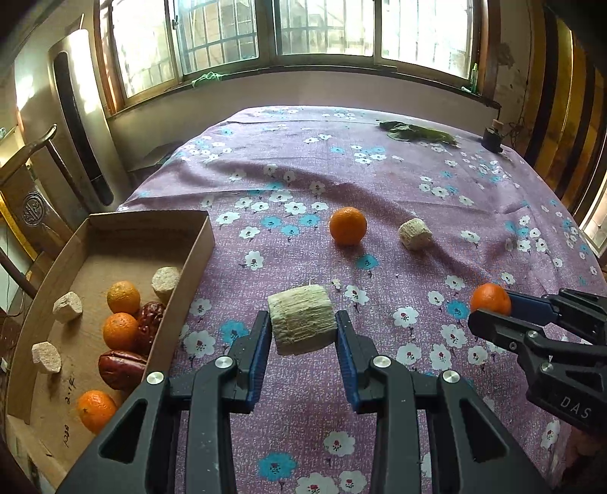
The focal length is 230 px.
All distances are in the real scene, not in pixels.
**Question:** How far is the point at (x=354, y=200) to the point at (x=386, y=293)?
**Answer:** About 0.125 m.

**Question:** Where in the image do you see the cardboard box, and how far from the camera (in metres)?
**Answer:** (x=197, y=247), 0.187 m

